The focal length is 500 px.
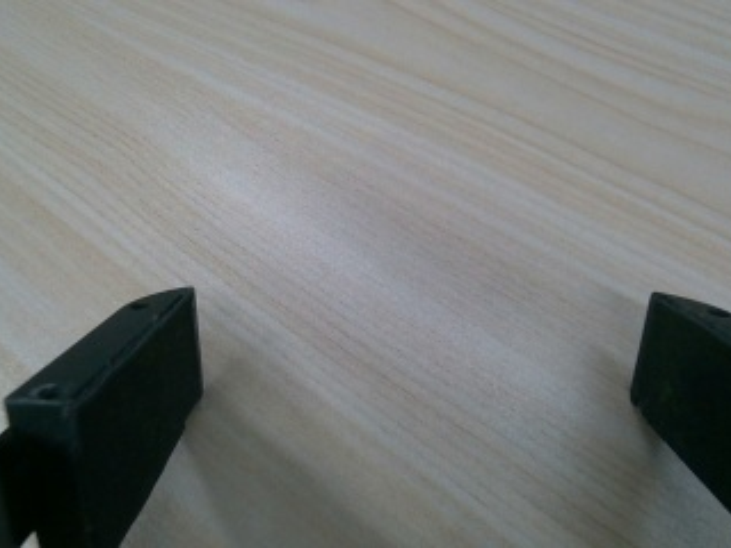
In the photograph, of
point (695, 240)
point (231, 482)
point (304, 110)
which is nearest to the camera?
point (231, 482)

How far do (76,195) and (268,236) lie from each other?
52 mm

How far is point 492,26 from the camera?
15.2 centimetres

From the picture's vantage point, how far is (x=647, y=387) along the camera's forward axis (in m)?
0.09

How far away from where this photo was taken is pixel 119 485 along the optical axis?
0.202 ft

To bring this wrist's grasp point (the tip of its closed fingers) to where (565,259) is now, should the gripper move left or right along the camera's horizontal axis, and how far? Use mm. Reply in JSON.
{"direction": "right", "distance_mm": 38}

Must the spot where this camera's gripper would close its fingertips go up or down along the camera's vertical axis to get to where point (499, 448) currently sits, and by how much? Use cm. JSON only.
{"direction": "down", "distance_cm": 2.8}

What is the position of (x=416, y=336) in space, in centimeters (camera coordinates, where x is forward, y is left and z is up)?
(10.8, -1.1, -1.4)

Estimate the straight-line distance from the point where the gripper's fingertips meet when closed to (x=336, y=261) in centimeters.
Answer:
1.9

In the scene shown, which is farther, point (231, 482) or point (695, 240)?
point (695, 240)

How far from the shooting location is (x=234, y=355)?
0.352ft

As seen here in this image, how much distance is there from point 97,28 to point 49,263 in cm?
8.4

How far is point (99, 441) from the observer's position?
0.06m

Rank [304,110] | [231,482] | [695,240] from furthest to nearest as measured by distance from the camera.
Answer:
1. [304,110]
2. [695,240]
3. [231,482]

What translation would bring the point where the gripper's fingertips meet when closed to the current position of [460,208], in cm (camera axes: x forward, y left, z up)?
(1.0, -1.4, 2.2)

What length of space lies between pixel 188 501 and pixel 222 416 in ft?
0.05

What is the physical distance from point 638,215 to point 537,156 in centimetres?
2.9

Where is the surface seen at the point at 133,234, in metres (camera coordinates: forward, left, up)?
(0.121, 0.057, 0.010)

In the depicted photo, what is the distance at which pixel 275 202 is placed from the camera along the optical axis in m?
0.12

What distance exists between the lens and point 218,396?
104 mm

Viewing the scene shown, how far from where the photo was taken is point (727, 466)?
0.07 meters

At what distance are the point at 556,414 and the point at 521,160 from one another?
2.53 inches

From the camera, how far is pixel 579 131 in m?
0.13

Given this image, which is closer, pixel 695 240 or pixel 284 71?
pixel 695 240

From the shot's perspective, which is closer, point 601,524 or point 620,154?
point 601,524

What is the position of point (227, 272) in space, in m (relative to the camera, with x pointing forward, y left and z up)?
(0.116, 0.032, 0.000)

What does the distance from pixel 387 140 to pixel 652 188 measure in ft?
0.22
